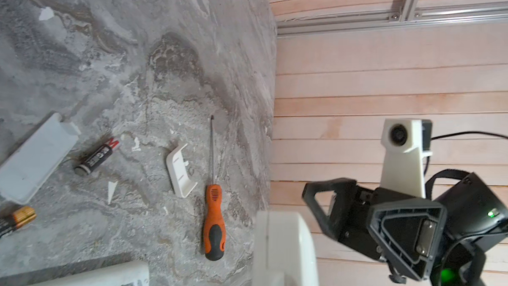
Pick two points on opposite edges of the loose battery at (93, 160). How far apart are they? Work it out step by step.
True span ≈ 3.9 cm
Endpoints: (77, 174), (117, 141)
Span in pixels = √((117 − 77)² + (174 − 141)²) = 52 px
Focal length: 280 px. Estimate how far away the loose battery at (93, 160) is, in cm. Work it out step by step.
Distance from the camera = focal length × true span ÷ span in pixels = 280 × 3.9 ÷ 52 = 21.0 cm
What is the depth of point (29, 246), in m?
0.187
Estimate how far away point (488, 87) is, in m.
0.775
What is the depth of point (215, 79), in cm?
44.9
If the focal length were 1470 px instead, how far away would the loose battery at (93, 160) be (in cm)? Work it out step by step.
Distance from the camera = focal length × true span ÷ span in pixels = 1470 × 3.9 ÷ 52 = 110.2 cm
